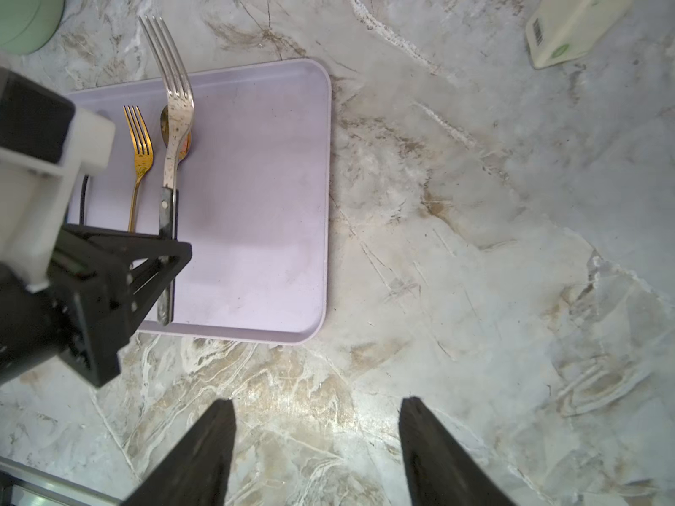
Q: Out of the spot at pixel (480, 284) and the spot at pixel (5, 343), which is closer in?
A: spot at pixel (5, 343)
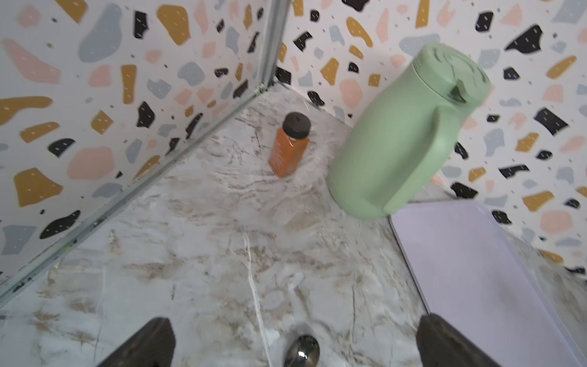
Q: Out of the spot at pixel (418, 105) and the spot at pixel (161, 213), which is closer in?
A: spot at pixel (418, 105)
